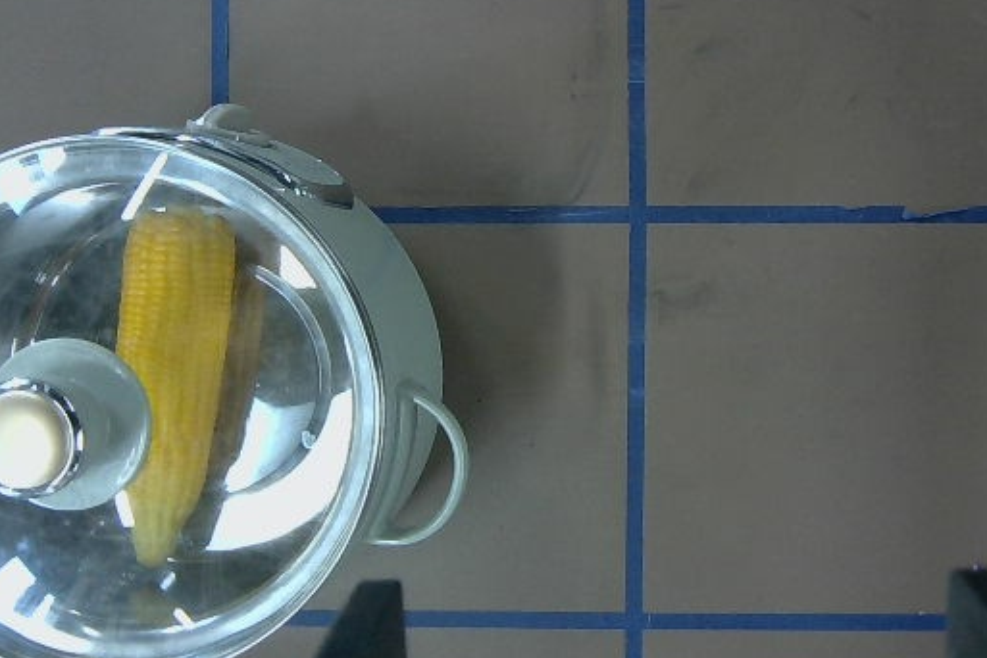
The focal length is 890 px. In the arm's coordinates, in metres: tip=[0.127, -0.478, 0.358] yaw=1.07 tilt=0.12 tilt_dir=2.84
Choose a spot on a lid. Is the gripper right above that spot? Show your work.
Lid: pixel (181, 374)
Where the gripper would land: (641, 378)
Error right in the picture ≈ -0.213 m
Error up in the picture ≈ 0.017 m
Picture right, in the arm's axes = (cos(yaw), sin(yaw)) = (cos(1.07), sin(1.07)) = (0.480, 0.877)
Picture up, in the arm's axes = (-sin(yaw), cos(yaw)) = (-0.877, 0.480)
Move = error right * picture right + error up * picture up = -0.213 * (0.480, 0.877) + 0.017 * (-0.877, 0.480) = (-0.117, -0.179) m
New position = tip + move = (0.127, -0.478) + (-0.117, -0.179) = (0.010, -0.657) m
Distance to move = sqrt((-0.117)^2 + (-0.179)^2) = 0.214 m
Lined up (within 0.02 m)? 0.214 >= 0.02, so no
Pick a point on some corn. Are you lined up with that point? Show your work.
Corn: pixel (177, 287)
Where the gripper would land: (641, 378)
Error right in the picture ≈ -0.217 m
Error up in the picture ≈ 0.057 m
Picture right, in the arm's axes = (cos(yaw), sin(yaw)) = (cos(1.07), sin(1.07)) = (0.480, 0.877)
Picture up, in the arm's axes = (-sin(yaw), cos(yaw)) = (-0.877, 0.480)
Move = error right * picture right + error up * picture up = -0.217 * (0.480, 0.877) + 0.057 * (-0.877, 0.480) = (-0.154, -0.163) m
New position = tip + move = (0.127, -0.478) + (-0.154, -0.163) = (-0.027, -0.641) m
Distance to move = sqrt((-0.154)^2 + (-0.163)^2) = 0.224 m
Lined up (within 0.02 m)? 0.224 >= 0.02, so no
